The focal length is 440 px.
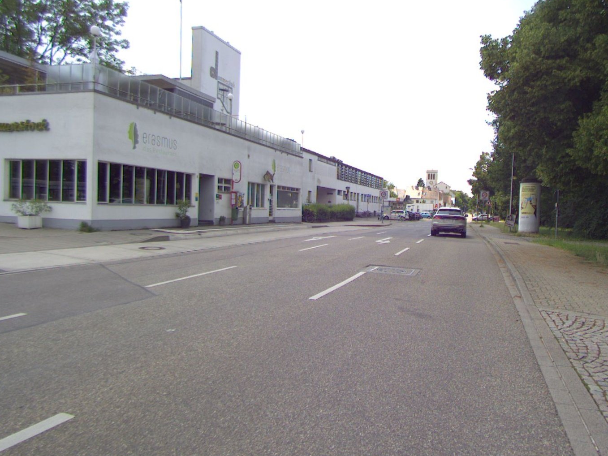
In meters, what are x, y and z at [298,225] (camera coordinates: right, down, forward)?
(-0.30, -0.16, 27.88)

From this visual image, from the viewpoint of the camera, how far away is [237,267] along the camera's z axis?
31.2 feet

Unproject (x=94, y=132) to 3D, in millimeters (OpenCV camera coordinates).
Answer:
(-7632, -3380, 17065)

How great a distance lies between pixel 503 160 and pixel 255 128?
70.2 ft

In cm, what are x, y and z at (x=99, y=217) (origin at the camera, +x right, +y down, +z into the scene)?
(-760, -38, 1749)

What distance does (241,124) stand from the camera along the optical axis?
27.1 meters

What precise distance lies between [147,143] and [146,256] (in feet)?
29.8

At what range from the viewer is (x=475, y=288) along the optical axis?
7.69m

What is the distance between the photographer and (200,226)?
20540 millimetres

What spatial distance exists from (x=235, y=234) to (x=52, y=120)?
309 inches

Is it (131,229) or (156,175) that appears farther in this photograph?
(156,175)

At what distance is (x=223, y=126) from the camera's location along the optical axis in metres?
25.6

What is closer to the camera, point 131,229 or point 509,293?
point 509,293

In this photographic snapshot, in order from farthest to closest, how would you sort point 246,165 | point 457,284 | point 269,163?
point 269,163 > point 246,165 > point 457,284

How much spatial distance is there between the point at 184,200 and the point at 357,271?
45.8 ft

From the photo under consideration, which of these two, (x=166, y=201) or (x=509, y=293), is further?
(x=166, y=201)

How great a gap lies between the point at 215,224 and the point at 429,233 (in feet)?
35.3

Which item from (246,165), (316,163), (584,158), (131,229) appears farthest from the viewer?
(316,163)

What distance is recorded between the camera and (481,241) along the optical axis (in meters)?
17.9

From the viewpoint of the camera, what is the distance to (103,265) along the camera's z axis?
10292mm

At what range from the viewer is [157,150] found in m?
20.2

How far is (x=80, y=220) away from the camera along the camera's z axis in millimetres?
16977

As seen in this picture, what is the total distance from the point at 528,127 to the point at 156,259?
41.5ft
